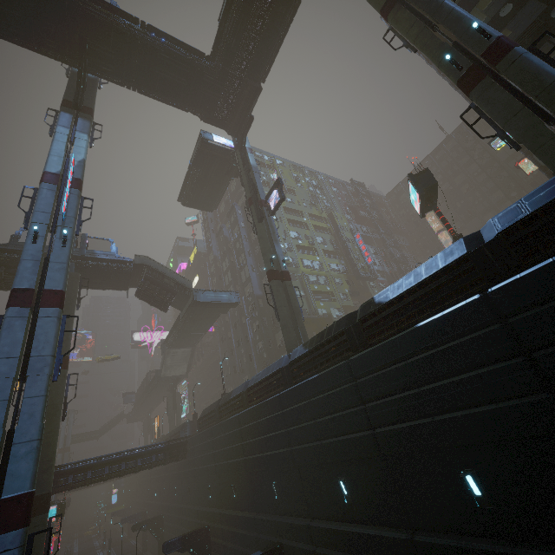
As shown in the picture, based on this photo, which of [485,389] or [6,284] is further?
[6,284]

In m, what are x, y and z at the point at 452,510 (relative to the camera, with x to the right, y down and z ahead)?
(5.35, 7.13, 8.49)

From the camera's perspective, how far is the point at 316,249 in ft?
163

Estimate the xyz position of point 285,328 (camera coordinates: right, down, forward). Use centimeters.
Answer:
(64, 394, 2153)

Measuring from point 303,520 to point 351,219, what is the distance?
57134 millimetres

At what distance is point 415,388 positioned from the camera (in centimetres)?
973

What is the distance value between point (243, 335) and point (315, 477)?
99.0 ft

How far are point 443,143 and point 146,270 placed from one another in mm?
74400

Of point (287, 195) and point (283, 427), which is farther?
point (287, 195)

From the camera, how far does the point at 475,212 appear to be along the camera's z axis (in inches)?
2384

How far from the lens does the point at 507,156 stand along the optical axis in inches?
2212

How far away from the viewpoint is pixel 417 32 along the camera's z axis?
15422mm

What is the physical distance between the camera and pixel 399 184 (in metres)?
76.4

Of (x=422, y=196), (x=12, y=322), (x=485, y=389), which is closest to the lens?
(x=485, y=389)

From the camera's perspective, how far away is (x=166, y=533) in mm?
33906

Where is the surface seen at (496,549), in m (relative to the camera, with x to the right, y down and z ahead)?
(5.83, 7.24, 7.39)

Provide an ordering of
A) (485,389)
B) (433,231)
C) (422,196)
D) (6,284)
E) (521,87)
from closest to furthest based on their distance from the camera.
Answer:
(485,389), (521,87), (422,196), (6,284), (433,231)

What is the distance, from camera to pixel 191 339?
44.3 metres

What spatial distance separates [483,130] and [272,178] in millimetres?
47415

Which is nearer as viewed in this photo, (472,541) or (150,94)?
(472,541)

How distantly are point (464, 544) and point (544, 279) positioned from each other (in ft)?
25.7

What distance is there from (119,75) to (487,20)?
29091 millimetres

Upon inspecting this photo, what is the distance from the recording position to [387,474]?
10.4 metres
